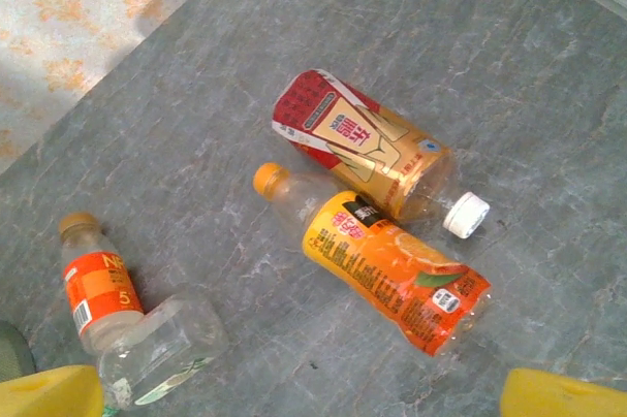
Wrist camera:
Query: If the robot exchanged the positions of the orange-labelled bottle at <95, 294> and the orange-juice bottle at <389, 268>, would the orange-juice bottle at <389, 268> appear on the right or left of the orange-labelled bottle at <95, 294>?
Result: left
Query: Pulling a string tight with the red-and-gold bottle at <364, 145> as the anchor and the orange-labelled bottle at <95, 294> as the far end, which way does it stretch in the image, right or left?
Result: left
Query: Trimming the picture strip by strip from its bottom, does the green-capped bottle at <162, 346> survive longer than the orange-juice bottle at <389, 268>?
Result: no
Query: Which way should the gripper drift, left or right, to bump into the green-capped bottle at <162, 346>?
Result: left
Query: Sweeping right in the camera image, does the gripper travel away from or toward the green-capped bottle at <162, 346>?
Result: away from
